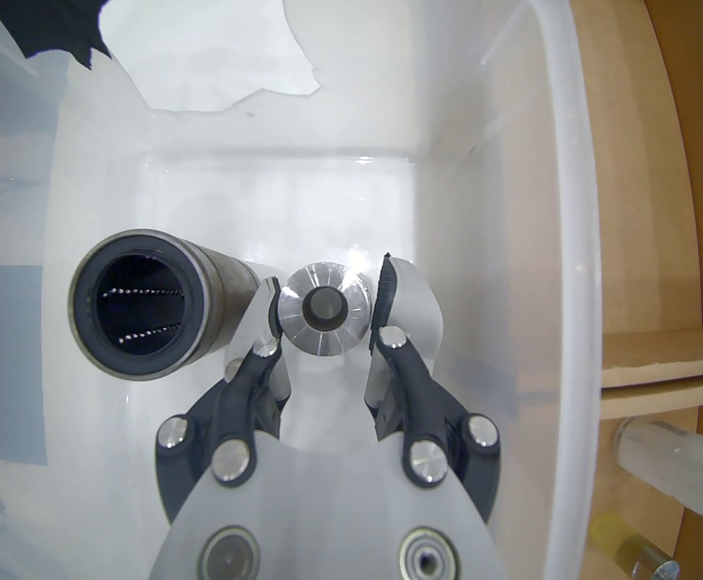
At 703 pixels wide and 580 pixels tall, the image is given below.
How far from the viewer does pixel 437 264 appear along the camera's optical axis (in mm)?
144

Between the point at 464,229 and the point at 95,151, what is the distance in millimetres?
206

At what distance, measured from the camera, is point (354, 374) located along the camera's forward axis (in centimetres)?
15.6

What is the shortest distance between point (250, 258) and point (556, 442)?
0.155m

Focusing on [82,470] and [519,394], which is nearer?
[519,394]

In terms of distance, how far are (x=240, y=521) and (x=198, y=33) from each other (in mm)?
141

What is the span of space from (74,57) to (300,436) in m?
0.203

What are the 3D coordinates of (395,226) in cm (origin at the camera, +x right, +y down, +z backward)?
(3.2, -3.3, -15.9)

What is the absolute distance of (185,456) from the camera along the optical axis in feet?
0.206

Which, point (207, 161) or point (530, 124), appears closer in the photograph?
point (530, 124)

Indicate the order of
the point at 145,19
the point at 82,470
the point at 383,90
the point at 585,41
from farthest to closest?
the point at 585,41
the point at 82,470
the point at 383,90
the point at 145,19

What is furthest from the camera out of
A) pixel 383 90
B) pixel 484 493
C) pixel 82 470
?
pixel 82 470

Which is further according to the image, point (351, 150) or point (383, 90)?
point (351, 150)

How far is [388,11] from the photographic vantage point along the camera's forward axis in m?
0.078

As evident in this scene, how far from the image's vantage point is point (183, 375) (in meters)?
0.152

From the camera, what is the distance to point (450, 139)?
4.86 inches

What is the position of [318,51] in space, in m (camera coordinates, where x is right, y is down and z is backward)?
(-0.009, -0.085, -0.093)

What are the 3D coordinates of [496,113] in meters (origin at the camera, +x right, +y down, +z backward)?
(0.054, -0.059, -0.088)

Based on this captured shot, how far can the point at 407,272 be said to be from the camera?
0.357 ft

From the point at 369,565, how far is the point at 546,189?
94 mm

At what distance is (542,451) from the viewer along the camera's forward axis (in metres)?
0.066

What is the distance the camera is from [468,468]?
0.060 metres

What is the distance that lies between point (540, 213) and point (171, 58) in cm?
14.0
